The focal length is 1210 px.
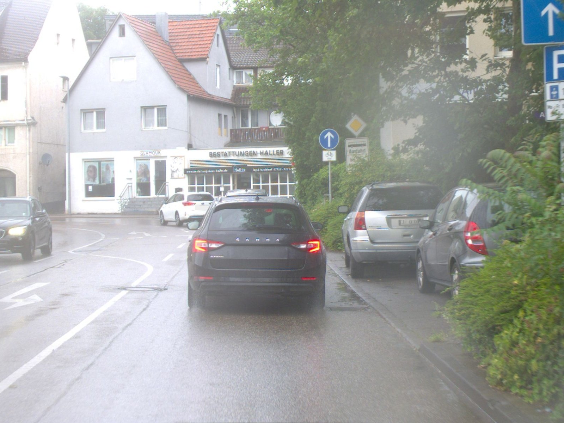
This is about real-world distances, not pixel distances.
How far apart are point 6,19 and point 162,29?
10452 mm

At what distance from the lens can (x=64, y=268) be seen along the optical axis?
24451 mm

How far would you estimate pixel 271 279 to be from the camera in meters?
14.4

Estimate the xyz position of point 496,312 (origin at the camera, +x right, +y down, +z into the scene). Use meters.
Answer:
(1.72, 0.80, 9.74)

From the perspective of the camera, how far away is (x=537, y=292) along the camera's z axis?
29.9ft

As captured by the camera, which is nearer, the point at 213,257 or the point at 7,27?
the point at 213,257

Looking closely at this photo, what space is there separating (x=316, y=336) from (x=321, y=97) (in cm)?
3202

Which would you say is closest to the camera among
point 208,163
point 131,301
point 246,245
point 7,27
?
point 246,245

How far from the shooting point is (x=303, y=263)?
1444 cm

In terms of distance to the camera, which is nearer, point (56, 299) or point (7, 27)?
point (56, 299)

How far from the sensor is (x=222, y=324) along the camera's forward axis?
45.6 feet

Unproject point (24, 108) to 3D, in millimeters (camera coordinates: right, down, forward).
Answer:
(-15518, -6130, 72377)

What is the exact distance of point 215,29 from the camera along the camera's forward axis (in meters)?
74.5

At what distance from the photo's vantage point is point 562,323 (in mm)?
8350

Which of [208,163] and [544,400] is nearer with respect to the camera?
[544,400]

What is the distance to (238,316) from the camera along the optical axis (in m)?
14.7

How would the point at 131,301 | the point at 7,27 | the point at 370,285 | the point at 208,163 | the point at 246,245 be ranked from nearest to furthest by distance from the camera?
1. the point at 246,245
2. the point at 131,301
3. the point at 370,285
4. the point at 208,163
5. the point at 7,27

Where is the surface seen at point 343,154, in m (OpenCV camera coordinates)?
(1.79, -1.65, 35.24)

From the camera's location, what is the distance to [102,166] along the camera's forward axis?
70921 millimetres

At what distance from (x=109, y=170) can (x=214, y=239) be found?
5720cm

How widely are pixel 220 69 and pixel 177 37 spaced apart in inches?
136

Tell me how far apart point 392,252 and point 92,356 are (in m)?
9.96

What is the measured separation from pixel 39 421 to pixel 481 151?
20.0 metres
